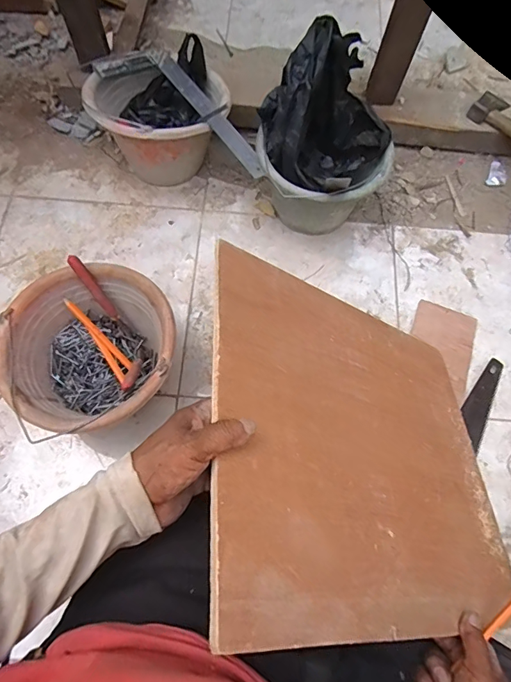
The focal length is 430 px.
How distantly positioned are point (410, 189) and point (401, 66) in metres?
0.24

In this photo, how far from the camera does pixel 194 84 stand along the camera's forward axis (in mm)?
827

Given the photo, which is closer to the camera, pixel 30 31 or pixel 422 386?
pixel 422 386

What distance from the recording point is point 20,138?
959 mm

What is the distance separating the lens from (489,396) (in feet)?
2.54

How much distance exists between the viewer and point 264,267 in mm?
546

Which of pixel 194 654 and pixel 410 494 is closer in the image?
pixel 194 654

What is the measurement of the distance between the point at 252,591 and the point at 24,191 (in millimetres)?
900

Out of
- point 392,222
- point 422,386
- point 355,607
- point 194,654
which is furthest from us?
point 392,222

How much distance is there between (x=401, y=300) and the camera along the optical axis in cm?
84.2

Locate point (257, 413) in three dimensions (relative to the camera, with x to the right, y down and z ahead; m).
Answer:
(0.002, 0.070, 0.422)

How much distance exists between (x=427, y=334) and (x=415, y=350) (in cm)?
14.4

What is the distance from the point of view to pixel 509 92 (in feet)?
3.46

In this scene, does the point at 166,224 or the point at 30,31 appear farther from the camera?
the point at 30,31

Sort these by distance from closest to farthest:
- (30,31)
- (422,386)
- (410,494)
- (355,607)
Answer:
(355,607)
(410,494)
(422,386)
(30,31)

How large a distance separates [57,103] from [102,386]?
0.71 metres

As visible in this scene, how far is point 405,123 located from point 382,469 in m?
0.78

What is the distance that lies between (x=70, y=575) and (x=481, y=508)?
0.52 meters

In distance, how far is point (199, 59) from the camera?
0.82 meters

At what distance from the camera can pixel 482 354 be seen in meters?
0.80

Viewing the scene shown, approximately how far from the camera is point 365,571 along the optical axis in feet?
1.35

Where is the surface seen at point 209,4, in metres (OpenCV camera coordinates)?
(-0.122, -0.879, 1.134)

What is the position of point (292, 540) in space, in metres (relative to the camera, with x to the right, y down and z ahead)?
(0.033, 0.174, 0.379)
